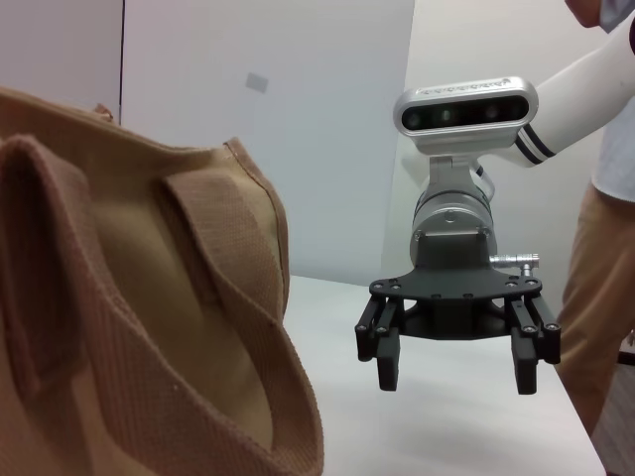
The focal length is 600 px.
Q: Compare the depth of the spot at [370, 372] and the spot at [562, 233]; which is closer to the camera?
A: The spot at [370, 372]
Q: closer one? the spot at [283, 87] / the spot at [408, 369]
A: The spot at [408, 369]
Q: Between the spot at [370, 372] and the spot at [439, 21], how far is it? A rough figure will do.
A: 1.53 m
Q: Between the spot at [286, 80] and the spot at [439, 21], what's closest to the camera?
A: The spot at [286, 80]
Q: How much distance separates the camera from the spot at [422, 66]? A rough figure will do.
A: 1.89 m
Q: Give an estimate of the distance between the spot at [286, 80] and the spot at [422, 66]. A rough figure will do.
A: 1.17 m
